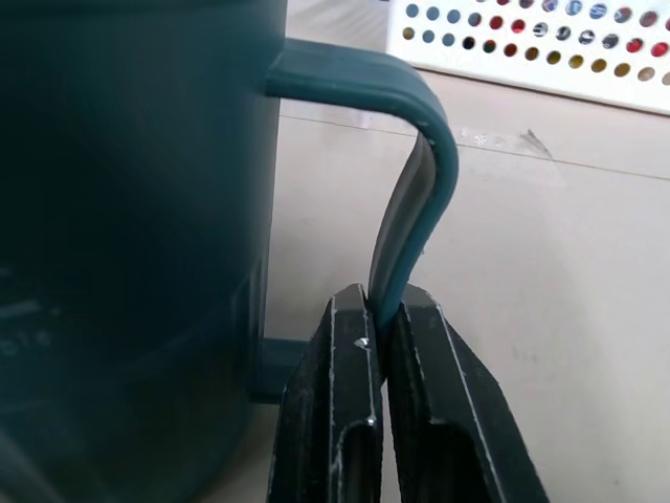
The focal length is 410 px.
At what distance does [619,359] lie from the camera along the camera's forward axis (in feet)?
0.410

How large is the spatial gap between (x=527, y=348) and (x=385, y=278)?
7.8cm

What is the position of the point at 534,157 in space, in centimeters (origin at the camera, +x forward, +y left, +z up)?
(21.2, -10.6, 4.8)

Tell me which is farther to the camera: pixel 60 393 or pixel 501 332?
pixel 501 332

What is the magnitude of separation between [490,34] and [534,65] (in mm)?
35

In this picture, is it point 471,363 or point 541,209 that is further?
point 541,209

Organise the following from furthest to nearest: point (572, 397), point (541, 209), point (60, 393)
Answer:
point (541, 209) > point (572, 397) > point (60, 393)

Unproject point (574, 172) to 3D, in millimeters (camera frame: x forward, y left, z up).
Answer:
(205, -122, 39)

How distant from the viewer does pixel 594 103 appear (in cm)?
26.8

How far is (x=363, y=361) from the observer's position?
0.212 feet

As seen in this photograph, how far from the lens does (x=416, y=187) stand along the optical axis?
0.216 ft

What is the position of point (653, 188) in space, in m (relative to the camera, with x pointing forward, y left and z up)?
(0.200, -0.159, 0.031)

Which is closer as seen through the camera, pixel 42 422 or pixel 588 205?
pixel 42 422

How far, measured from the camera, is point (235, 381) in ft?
0.271

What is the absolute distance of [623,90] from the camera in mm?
255

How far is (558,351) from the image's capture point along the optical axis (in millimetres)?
126

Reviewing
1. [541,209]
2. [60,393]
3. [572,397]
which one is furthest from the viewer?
[541,209]

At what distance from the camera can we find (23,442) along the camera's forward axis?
0.060 m

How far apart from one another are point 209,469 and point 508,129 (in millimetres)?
223

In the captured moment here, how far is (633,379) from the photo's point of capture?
0.392ft

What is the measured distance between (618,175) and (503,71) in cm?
10.5

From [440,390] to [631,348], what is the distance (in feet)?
0.341

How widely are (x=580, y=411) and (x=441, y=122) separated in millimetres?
97
